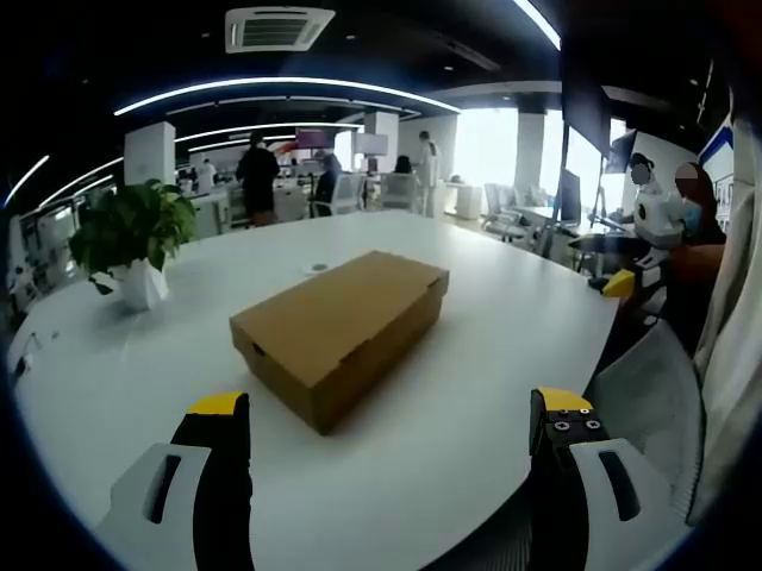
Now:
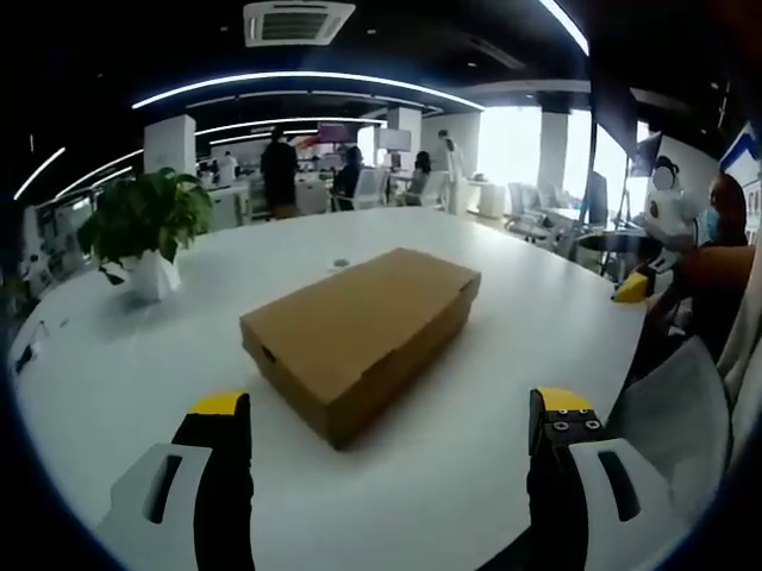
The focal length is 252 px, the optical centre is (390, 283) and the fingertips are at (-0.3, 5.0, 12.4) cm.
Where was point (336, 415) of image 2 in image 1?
[319, 399]
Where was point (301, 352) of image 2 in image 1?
[287, 346]
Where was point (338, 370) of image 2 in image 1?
[319, 359]
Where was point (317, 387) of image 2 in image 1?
[301, 372]
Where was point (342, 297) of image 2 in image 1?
[321, 298]
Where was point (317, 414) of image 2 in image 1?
[303, 404]
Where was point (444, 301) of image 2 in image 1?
[413, 297]
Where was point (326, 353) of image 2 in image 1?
[309, 346]
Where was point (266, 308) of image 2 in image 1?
[253, 309]
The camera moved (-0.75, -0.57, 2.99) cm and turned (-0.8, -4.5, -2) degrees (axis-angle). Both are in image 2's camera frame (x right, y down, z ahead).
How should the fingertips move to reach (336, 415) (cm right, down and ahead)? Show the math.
Match in image 1: (319, 399)
Lens distortion: too large to triangulate
Estimated depth ≈ 17.4 cm
Right of the camera ≈ -4.2 cm
Down from the camera ≈ 10.3 cm
From the fingertips = (right, down, depth) − fingertips = (-4.2, 10.3, 17.4) − (-0.3, 5.0, 12.4) = (-3.9, 5.3, 5.0) cm
Between the fingers? no
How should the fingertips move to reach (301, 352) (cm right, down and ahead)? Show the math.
Match in image 1: (287, 346)
Lens distortion: small
With the camera's turn undone = (287, 346) rotated by (0.8, 4.5, 2) degrees = (308, 337)
Disparity in y = 337 − 352 = -15 px
Pixels from centre = 337 − 283 = 54 px
Depth = (focal length × move down − pixels from centre × move ahead) / disparity = (252 × (-0.57) − 54 × 2.99) / (-15) = (-143.64 − 161.46) / (-15) = -305.1 / (-15) = 20.3 cm
Right of the camera ≈ -7.6 cm
Down from the camera ≈ 6.0 cm
From the fingertips = (right, down, depth) − fingertips = (-7.6, 6.0, 20.3) − (-0.3, 5.0, 12.4) = (-7.3, 1.0, 7.9) cm
Between the fingers? no
